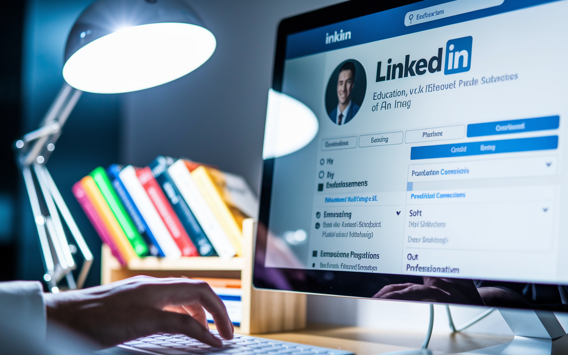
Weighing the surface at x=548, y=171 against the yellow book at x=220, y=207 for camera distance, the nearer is the surface at x=548, y=171.
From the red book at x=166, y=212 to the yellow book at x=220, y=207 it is 0.12 metres.
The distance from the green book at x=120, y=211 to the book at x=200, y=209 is 0.20 metres.
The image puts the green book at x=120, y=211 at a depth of 1.31 metres.
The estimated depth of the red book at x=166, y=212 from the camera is 1.26 metres.
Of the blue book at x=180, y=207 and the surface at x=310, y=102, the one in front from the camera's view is the surface at x=310, y=102.
